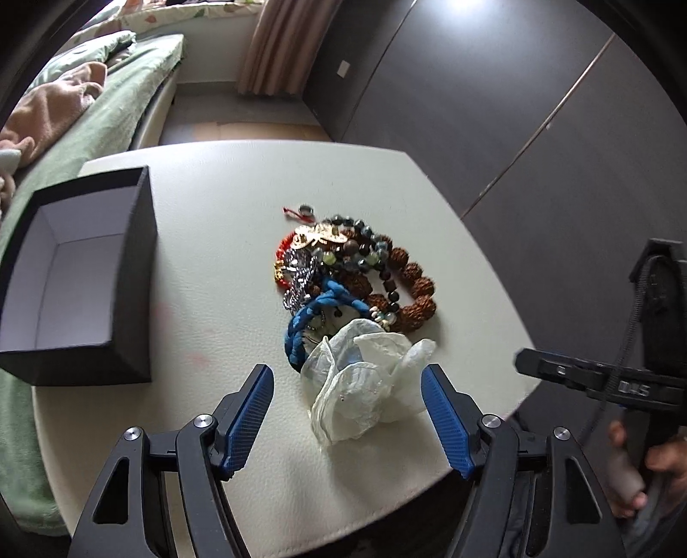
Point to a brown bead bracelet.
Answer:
[412,283]

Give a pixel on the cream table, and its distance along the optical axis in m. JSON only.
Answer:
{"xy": [223, 202], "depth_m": 0.191}

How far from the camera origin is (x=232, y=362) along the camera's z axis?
0.137m

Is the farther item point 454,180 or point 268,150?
point 454,180

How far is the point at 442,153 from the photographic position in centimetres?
65.9

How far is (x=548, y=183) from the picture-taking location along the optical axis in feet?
1.383

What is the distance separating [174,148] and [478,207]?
0.673 metres

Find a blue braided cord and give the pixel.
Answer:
(316,309)

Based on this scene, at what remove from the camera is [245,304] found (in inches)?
6.23

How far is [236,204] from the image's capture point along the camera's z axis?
19.5 cm

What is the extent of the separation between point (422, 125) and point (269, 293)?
814 millimetres

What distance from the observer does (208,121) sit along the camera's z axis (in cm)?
94.4

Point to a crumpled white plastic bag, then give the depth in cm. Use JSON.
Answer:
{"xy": [365, 386], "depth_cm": 12.0}

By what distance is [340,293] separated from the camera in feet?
0.514

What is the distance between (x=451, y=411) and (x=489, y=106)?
0.756 meters

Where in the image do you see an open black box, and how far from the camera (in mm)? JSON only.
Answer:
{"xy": [133, 266], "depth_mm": 100}

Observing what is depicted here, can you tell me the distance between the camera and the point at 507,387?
19.7 cm

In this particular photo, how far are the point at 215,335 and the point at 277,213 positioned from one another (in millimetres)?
114

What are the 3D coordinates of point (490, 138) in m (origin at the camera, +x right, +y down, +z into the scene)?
(0.374, -0.412, 0.514)

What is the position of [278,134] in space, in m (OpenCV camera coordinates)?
(-0.318, -0.769, 1.045)

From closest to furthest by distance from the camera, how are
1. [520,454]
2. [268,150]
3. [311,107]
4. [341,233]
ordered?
[520,454]
[341,233]
[268,150]
[311,107]

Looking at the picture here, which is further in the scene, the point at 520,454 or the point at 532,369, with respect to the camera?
the point at 532,369
